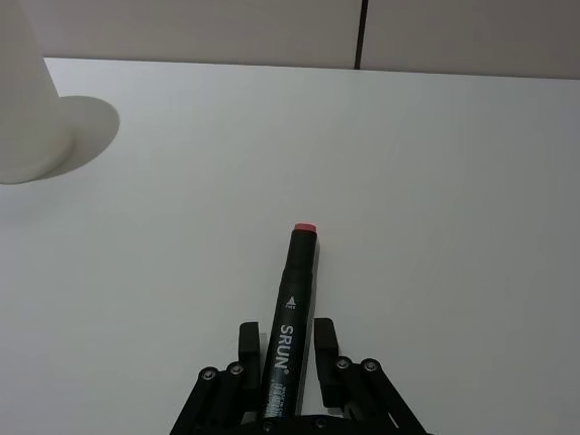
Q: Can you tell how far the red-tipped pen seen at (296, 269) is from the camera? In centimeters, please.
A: Roughly 18.5 centimetres
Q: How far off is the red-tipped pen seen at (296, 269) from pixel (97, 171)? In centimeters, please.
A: Roughly 15.6 centimetres
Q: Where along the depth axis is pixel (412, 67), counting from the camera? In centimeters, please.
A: Roughly 32.6 centimetres
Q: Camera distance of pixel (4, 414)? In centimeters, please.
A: Roughly 17.5 centimetres
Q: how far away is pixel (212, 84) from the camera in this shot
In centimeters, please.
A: Roughly 29.4 centimetres
